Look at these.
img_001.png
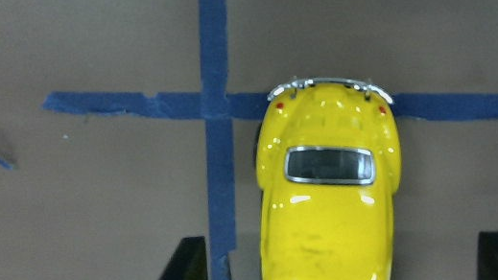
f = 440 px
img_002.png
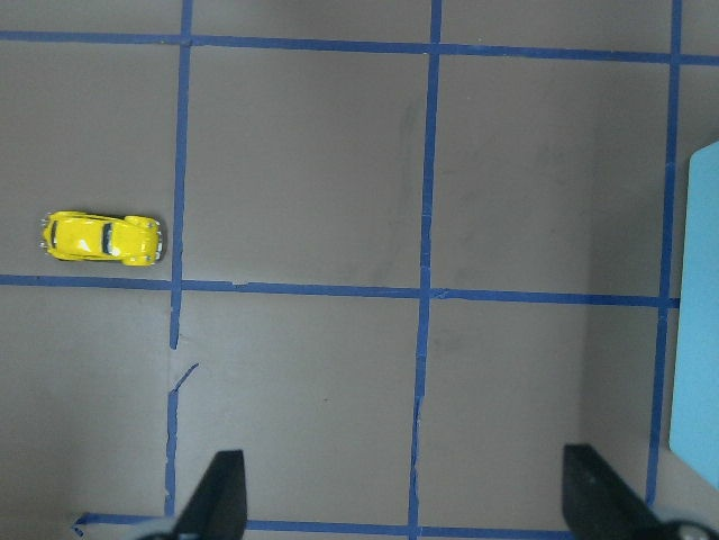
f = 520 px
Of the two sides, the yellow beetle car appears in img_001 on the right.
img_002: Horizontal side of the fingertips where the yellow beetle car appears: left
